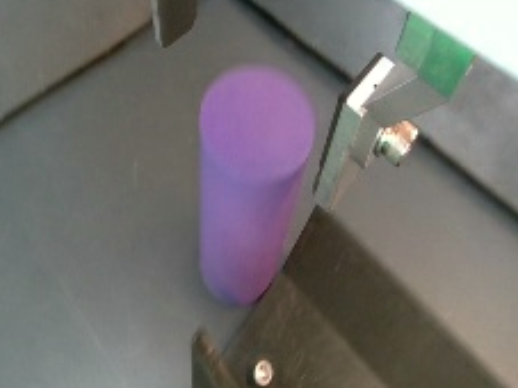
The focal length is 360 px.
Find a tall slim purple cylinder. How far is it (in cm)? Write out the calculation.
Pixel: (256, 126)
Edges: (201, 186), (297, 186)
Span in pixels = 297 − 201 = 96 px
Real span ≈ 4.2 cm
Distance = focal length × real span ÷ span in pixels = 360 × 4.2 ÷ 96 = 15.8 cm
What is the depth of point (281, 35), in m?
0.344
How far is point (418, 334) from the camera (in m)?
0.187
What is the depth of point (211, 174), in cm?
15.3
